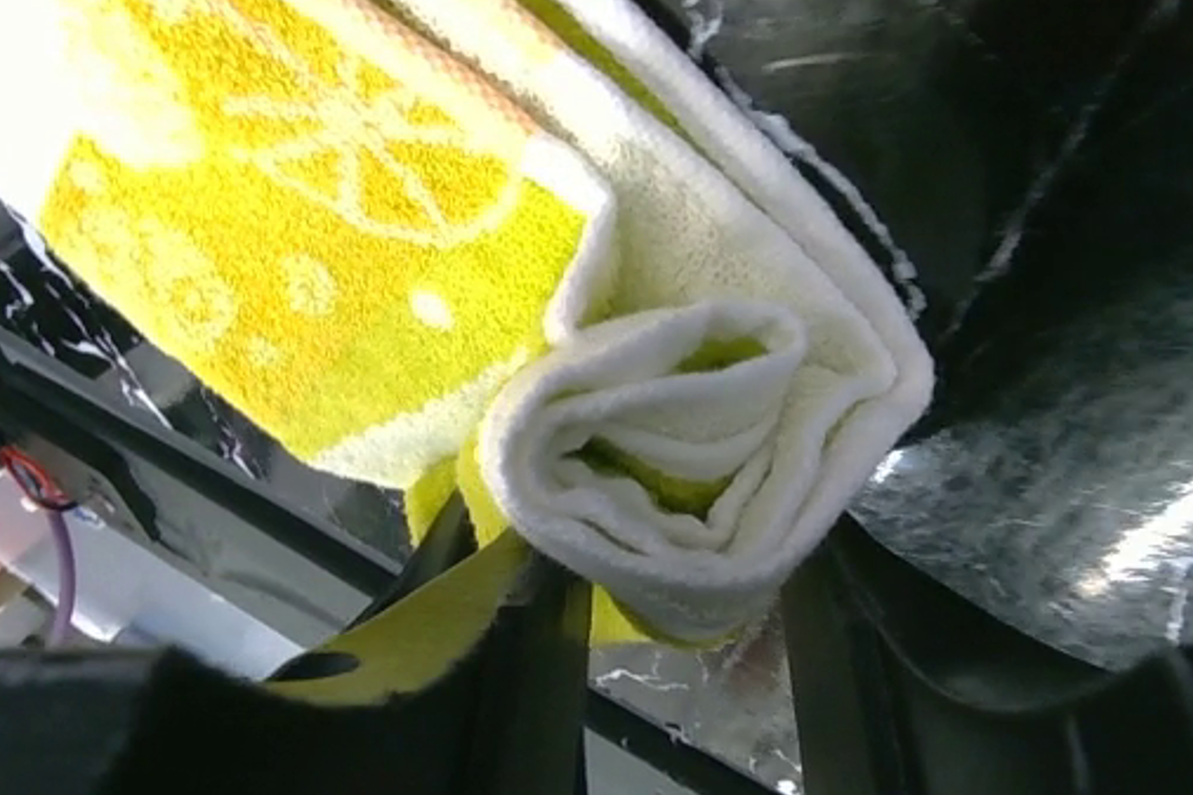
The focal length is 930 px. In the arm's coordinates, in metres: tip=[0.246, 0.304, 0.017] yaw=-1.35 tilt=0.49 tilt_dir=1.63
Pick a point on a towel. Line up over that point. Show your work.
Towel: pixel (352, 133)
Where the gripper would land: (713, 441)
Gap right in the image ≈ -0.044 m
Gap up in the image ≈ 0.056 m
Image right, in the arm's axes = (cos(yaw), sin(yaw)) = (cos(-1.35), sin(-1.35)) = (0.219, -0.976)
Image up, in the arm's axes = (-sin(yaw), cos(yaw)) = (0.976, 0.219)
Move = gap right · image right + gap up · image up = -0.044 · (0.219, -0.976) + 0.056 · (0.976, 0.219) = (0.045, 0.055) m
Target = tip + move = (0.246, 0.304) + (0.045, 0.055) = (0.291, 0.359) m
Length of the move = √(0.045² + 0.055²) = 0.071 m
Lined up to begin with (within 0.02 m)? 0.071 ≥ 0.02, so no
